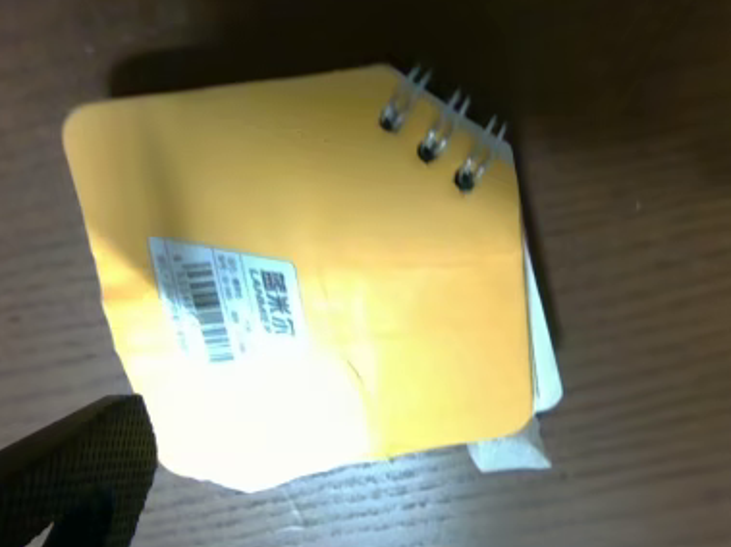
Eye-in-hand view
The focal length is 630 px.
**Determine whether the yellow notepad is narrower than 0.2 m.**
yes

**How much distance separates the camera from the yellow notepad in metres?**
It's 0.115 m away.

